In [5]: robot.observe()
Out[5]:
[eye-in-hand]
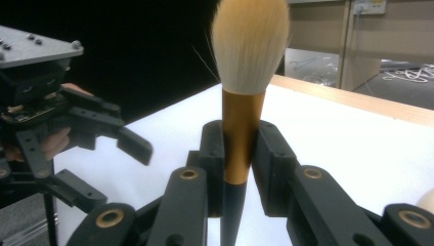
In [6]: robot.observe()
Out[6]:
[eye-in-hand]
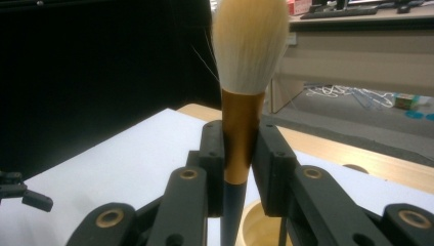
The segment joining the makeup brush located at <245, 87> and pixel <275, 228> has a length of 9 in.
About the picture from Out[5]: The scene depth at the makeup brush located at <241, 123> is 3 in.
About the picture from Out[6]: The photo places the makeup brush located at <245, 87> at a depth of 3 in.
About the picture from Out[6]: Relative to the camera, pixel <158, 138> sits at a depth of 23 in.
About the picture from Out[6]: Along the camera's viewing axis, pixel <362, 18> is 51 in out.
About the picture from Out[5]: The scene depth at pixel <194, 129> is 17 in.
